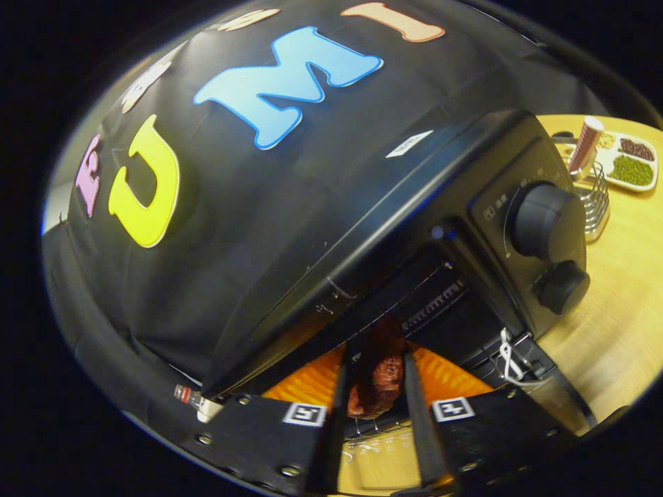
z offset the surface at <187, 310> from the food at <378, 380>:
424 mm
closer to camera (the surface at <258, 228> vs the surface at <536, 199>):
the surface at <536, 199>
the surface at <202, 200> observed depth:
389 mm
far object the surface at <410, 112> vs the surface at <514, 131>:
the surface at <410, 112>
sensor-to-surface at <248, 136> distance:
346 mm
